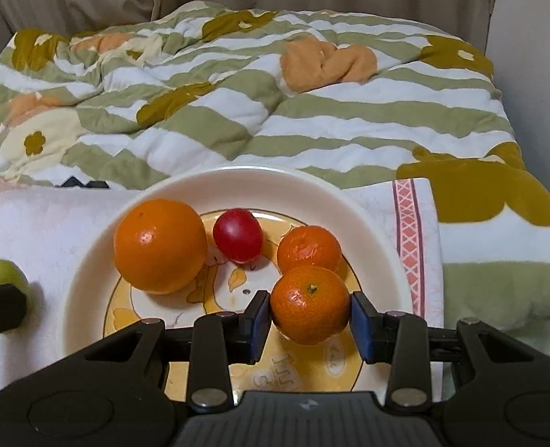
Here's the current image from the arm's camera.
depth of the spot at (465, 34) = 0.95 meters.
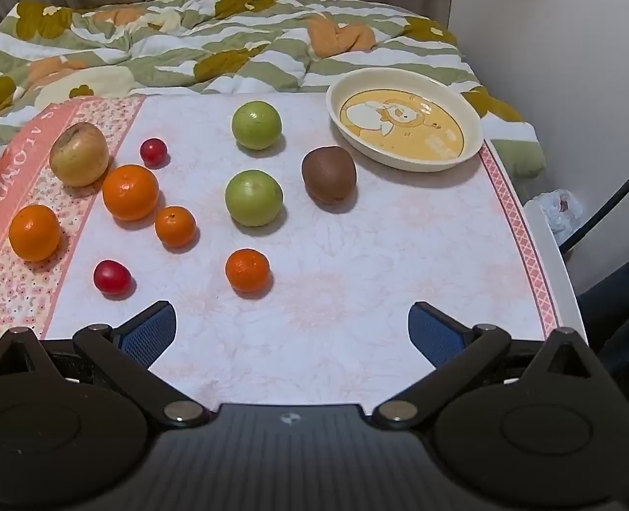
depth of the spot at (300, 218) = 0.35 meters.
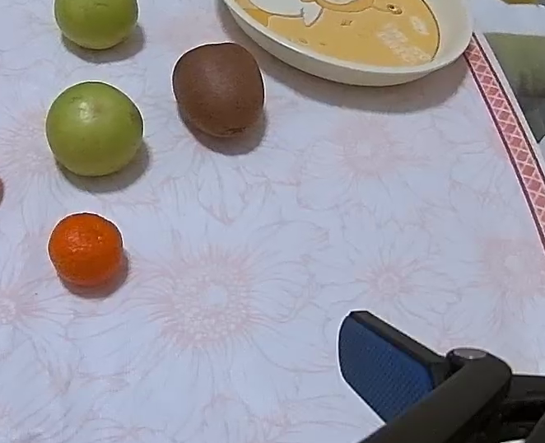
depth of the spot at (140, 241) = 0.32 meters.
